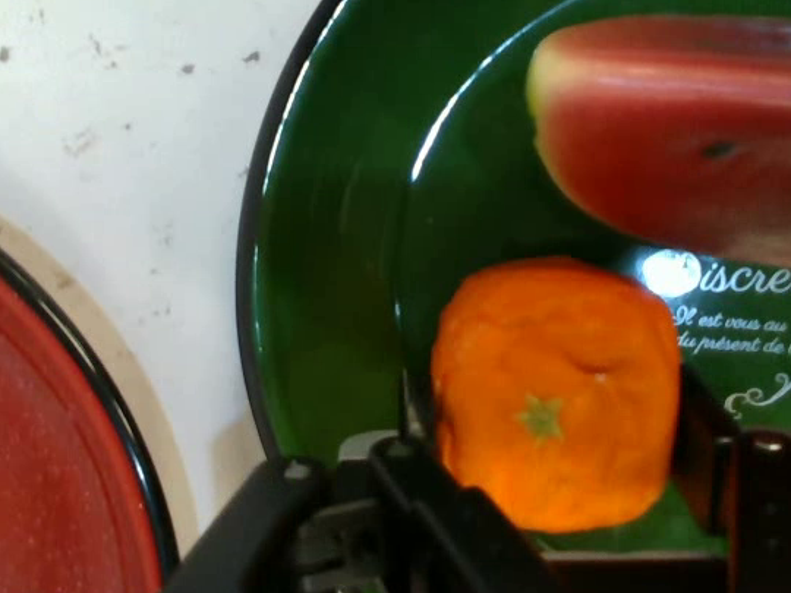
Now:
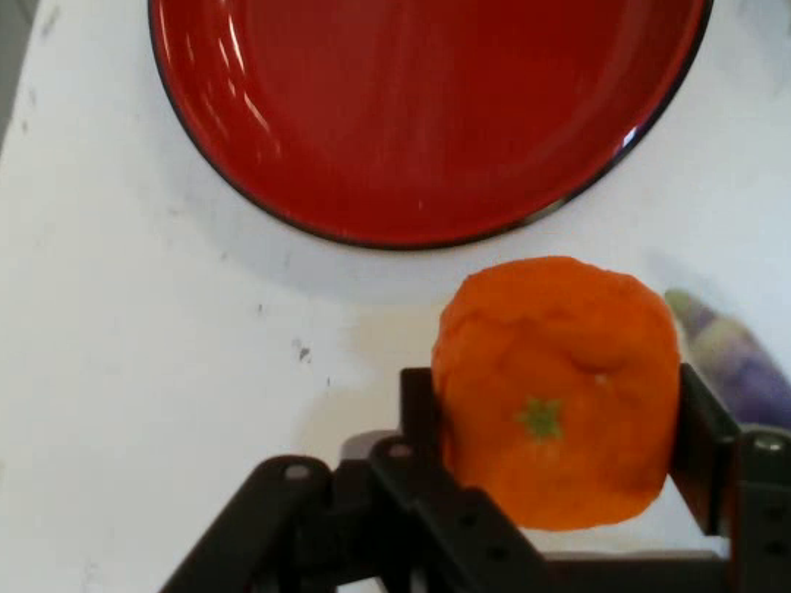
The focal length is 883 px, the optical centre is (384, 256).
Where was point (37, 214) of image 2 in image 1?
out of view
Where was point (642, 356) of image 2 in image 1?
moved
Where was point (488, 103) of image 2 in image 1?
out of view
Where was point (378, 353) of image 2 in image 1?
out of view
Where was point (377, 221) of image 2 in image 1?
out of view
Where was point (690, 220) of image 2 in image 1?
out of view
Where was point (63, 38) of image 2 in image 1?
out of view
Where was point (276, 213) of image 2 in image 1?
out of view
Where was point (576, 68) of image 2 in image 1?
out of view
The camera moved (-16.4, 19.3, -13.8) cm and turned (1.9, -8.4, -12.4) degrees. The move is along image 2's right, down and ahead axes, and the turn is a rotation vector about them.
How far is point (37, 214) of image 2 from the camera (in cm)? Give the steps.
In image 1: out of view, so can't triangulate
Depth by eye ≈ 46.0 cm
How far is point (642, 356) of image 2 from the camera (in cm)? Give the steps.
In image 1: it moved, so can't triangulate
Depth by eye ≈ 15.8 cm
